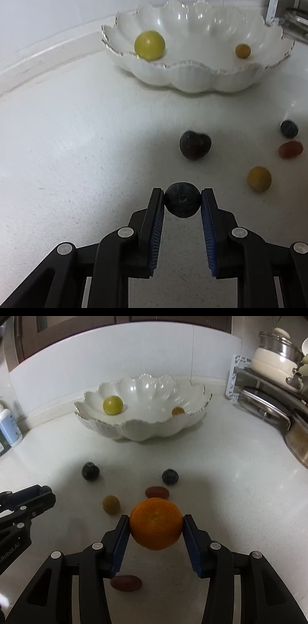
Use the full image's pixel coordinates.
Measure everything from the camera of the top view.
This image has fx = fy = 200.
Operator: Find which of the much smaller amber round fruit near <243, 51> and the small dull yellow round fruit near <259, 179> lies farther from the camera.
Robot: It would be the much smaller amber round fruit.
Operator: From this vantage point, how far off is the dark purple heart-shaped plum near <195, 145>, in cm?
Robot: About 18.5cm.
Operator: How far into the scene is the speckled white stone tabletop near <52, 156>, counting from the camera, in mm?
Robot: I'd say 197mm.
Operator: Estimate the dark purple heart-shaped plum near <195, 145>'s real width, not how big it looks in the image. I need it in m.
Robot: Just about 0.029m.
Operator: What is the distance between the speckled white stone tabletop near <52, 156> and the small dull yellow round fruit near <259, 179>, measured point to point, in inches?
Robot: The distance is about 8.6in.
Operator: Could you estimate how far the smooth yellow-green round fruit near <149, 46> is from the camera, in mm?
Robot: Around 275mm.
